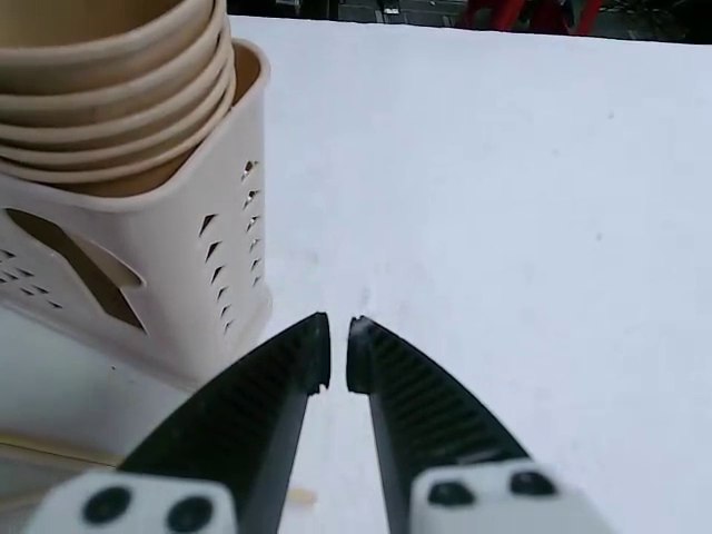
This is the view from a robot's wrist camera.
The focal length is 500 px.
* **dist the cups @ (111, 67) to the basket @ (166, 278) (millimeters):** 71
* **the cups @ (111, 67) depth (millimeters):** 105
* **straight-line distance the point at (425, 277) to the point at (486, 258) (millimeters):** 45
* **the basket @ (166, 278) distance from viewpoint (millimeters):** 159
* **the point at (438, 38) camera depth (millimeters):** 441
